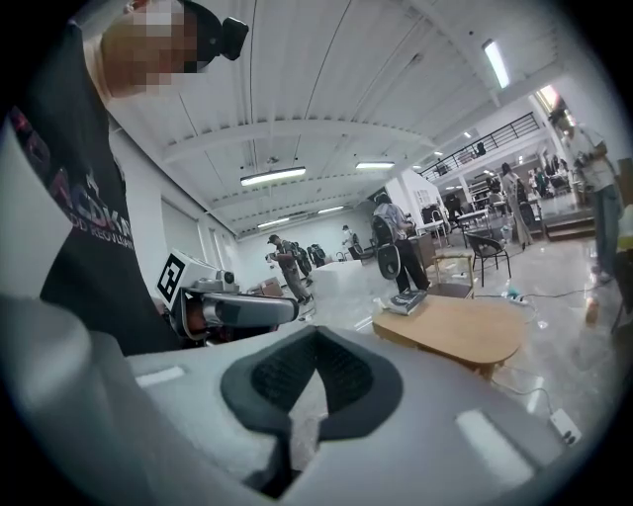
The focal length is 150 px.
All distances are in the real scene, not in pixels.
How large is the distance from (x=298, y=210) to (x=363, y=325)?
427.3 centimetres

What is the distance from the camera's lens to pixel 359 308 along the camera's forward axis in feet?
7.692

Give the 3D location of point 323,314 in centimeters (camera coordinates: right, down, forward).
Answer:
(11.1, 113.1, 254.5)

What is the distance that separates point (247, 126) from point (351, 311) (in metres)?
3.134

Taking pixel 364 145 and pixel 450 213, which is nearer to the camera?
pixel 364 145

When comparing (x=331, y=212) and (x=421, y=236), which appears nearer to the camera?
(x=421, y=236)

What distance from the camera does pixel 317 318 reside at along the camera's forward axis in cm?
245.1

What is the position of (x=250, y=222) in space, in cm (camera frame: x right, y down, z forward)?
(-231.0, -99.3, 484.7)

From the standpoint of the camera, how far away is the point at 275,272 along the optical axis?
5.145m

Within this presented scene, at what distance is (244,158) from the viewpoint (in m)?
2.139

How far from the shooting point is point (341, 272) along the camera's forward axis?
324.5 cm

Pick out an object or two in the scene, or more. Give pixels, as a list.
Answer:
- table (455,331)

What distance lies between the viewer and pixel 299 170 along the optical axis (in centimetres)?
255.9

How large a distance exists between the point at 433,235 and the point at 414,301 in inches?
168.37

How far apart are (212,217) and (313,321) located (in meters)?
3.740

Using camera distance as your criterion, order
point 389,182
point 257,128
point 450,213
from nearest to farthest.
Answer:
point 257,128
point 450,213
point 389,182

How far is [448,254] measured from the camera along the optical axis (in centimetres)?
110.1

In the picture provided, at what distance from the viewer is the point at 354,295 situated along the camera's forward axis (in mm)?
3015
